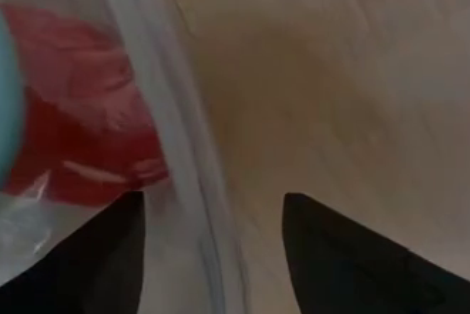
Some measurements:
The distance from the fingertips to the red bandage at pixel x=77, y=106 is 0.05 metres.
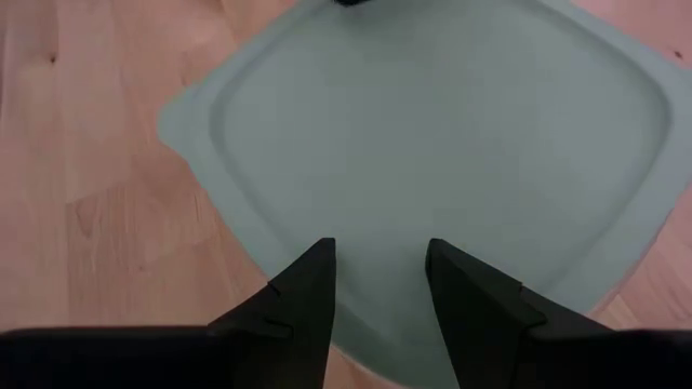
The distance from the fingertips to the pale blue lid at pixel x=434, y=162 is 0.06 metres.
